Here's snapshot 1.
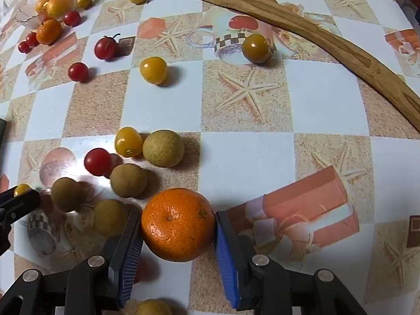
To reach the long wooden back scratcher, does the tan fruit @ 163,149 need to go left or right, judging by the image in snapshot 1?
Right.

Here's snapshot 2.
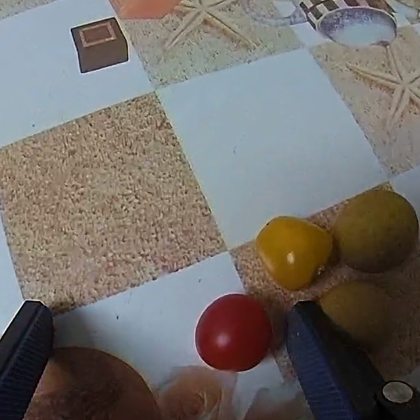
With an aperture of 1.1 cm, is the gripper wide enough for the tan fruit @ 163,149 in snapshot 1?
No.

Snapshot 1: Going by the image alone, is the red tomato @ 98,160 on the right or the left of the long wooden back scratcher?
Left.

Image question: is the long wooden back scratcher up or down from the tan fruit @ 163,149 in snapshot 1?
Up.

